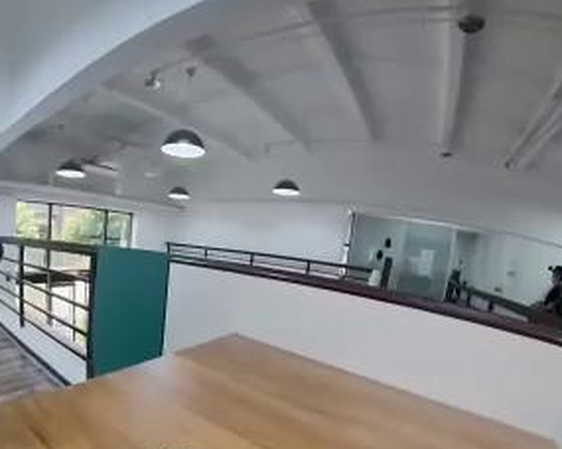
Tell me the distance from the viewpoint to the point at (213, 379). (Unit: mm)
about 598 mm
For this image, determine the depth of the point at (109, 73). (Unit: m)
about 1.764 m
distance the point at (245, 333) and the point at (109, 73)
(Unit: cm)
about 189.6 cm
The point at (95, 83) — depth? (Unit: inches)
about 72.8 in
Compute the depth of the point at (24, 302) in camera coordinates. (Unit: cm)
about 205.9 cm
